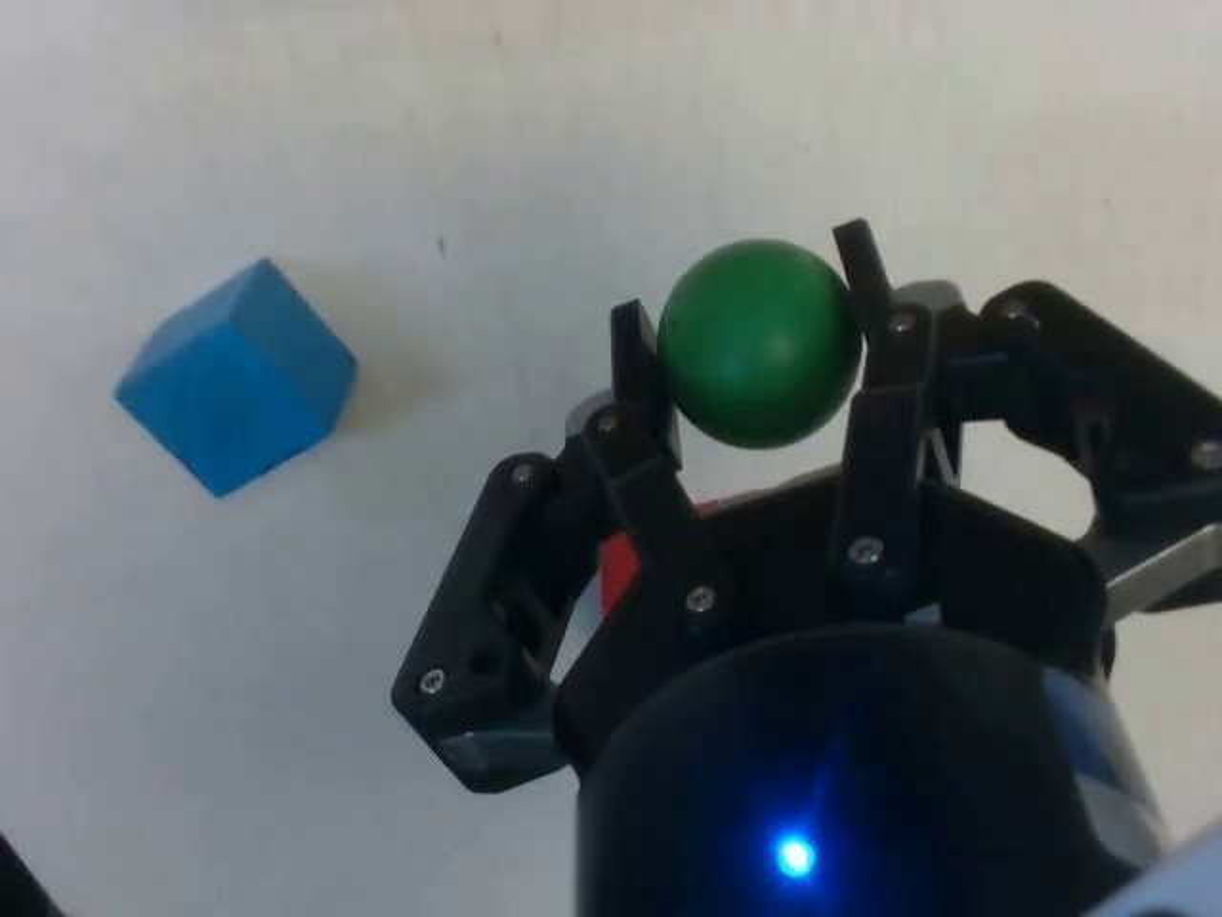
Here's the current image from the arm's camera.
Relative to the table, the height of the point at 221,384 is 5.0 cm.
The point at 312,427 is 5.0 cm above the table.
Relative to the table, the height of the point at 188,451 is 5.0 cm.
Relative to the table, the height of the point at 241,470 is 5.0 cm.
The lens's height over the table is 37.0 cm.
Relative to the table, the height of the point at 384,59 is 0.0 cm.
